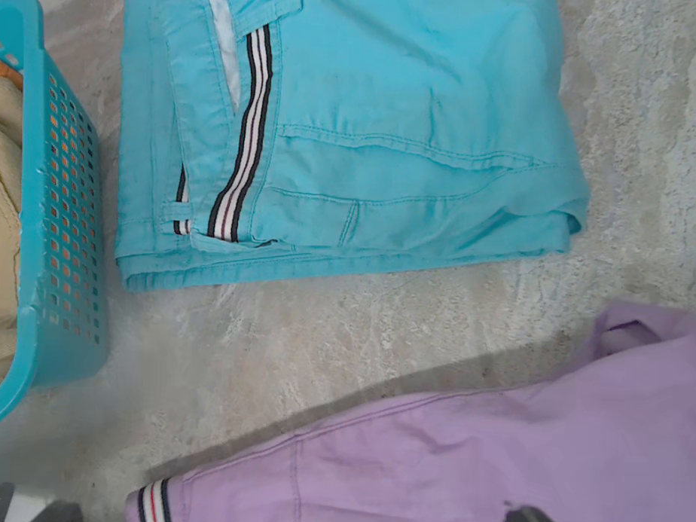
Q1. The spot at <588, 71> farther than the spot at <642, 440> by? No need to be exact.
A1. roughly 8 centimeters

Q2. The spot at <165, 173> farther than the spot at <685, 248> by? No need to be exact.
A2. roughly 6 centimeters

Q3. The spot at <642, 440> to the spot at <437, 371>, how far? No need to be exact.
A3. roughly 10 centimeters

Q4. How far do you reckon the spot at <685, 248> is from the spot at <165, 173>? No need to be exact.
A4. roughly 31 centimeters

Q5. Estimate the camera's range to the spot at <204, 227>. No need to be exact.
A5. roughly 29 centimeters

Q6. Give me the depth of the spot at <672, 19>. No need to be exact.
A6. roughly 31 centimeters

